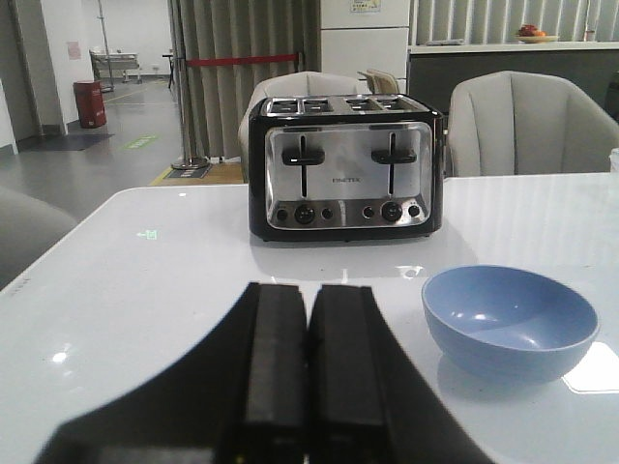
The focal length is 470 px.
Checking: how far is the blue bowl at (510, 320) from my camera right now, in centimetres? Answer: approximately 44.3 centimetres
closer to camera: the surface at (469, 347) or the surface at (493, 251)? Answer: the surface at (469, 347)
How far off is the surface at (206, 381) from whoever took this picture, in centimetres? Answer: approximately 7.4 centimetres
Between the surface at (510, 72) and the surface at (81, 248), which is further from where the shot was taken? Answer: the surface at (510, 72)
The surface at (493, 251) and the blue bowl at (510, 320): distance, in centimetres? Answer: approximately 18.7 centimetres
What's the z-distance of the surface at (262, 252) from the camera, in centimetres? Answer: approximately 63.0 centimetres
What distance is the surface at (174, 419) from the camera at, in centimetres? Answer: approximately 6.5 centimetres
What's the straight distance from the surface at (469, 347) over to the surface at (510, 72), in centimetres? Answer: approximately 128.0 centimetres
